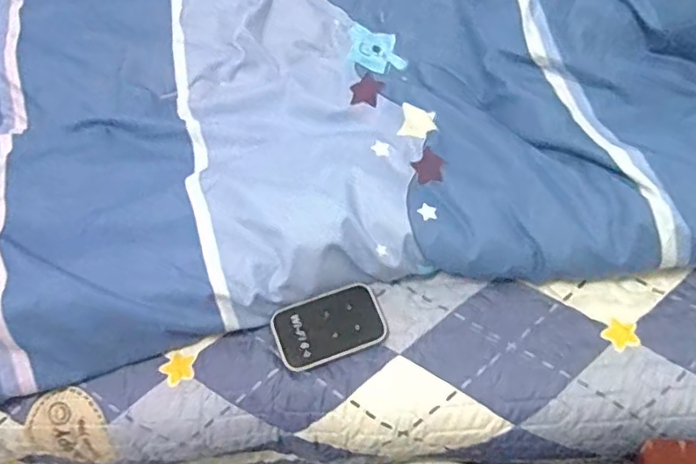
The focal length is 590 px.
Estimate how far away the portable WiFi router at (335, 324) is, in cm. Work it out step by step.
Edges: (275, 347), (381, 309)
Actual size ≈ 10.2 cm
Size in pixels = √((381 − 275)² + (347 − 309)²) = 113 px
Depth = focal length × actual size / size in pixels = 590 × 10.2 / 113 = 53.3 cm
